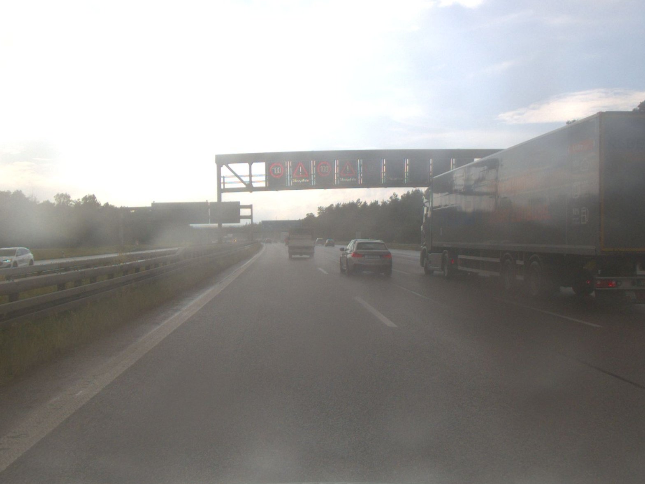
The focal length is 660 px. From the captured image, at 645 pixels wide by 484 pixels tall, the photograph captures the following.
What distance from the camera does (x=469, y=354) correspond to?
28.9 feet

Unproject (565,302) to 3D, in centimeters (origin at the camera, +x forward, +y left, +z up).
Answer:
(1576, -570, -134)

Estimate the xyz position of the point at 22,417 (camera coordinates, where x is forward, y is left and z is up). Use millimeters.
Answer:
(5348, 2444, -1365)

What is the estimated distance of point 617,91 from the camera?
12.8m

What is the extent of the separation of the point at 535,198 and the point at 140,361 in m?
12.2

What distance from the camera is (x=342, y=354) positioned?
8.65 meters

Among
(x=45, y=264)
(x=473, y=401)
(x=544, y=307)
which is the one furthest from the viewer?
(x=45, y=264)

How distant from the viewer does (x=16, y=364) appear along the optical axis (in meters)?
7.11

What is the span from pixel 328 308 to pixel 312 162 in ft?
129

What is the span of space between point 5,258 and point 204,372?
38139 millimetres

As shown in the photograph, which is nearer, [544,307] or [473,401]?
[473,401]

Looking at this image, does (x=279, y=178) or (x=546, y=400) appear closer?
(x=546, y=400)

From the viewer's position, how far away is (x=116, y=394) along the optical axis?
21.7ft

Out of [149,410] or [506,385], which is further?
[506,385]

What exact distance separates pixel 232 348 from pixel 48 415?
3.71m

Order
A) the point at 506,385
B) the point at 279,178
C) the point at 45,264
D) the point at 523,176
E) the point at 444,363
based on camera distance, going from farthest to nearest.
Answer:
1. the point at 279,178
2. the point at 523,176
3. the point at 45,264
4. the point at 444,363
5. the point at 506,385

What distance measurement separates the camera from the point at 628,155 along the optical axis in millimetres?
12740

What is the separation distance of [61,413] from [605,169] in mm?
10845

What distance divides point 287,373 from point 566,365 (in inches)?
133

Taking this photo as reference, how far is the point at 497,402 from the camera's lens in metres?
6.26

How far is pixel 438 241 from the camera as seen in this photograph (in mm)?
27267

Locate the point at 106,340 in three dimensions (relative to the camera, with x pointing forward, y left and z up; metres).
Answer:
(9.94, 3.25, -1.42)

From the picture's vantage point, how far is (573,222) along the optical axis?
1298cm
